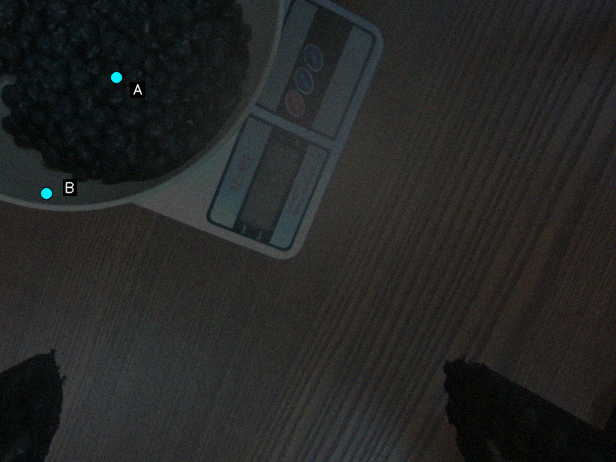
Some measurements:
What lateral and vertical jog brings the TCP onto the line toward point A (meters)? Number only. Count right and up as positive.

[-0.071, 0.051]

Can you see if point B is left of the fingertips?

Yes.

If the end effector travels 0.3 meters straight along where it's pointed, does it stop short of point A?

No.

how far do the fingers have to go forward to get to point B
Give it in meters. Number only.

0.095

